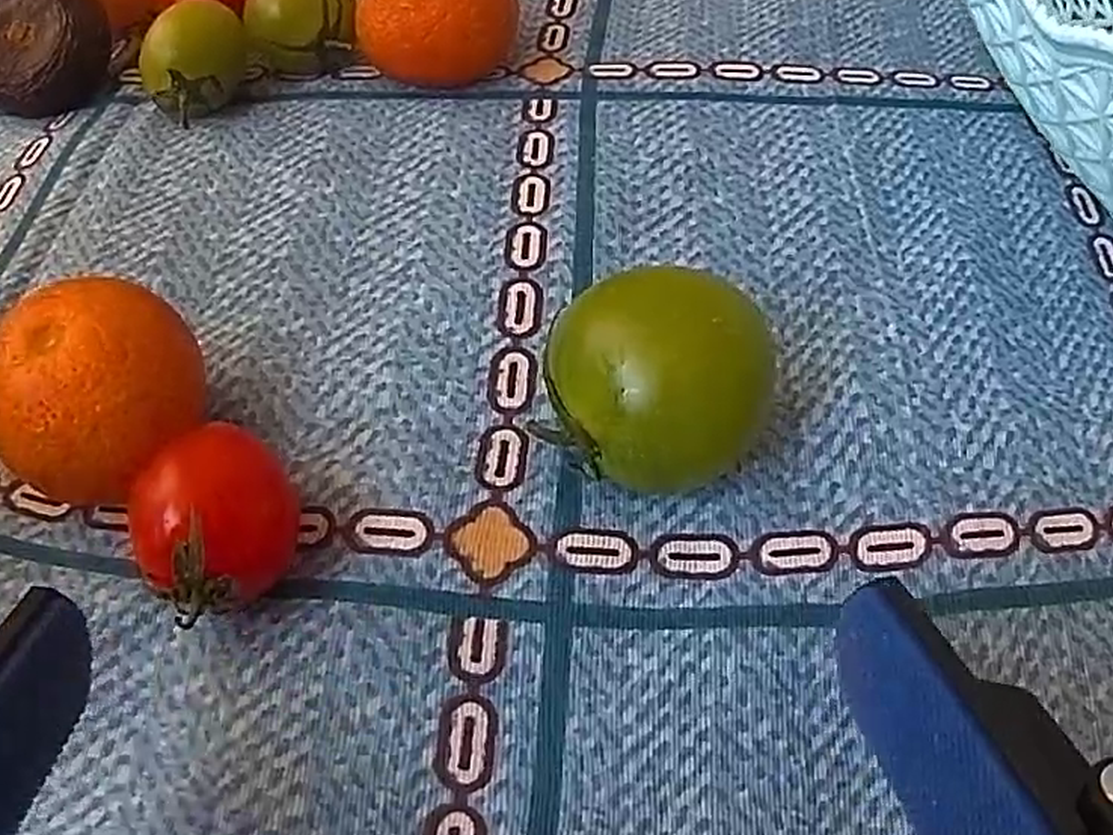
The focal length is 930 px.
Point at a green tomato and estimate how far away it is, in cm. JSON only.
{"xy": [661, 377], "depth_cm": 12.9}
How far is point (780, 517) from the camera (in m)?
0.140
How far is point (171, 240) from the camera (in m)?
0.192
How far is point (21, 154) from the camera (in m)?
0.220
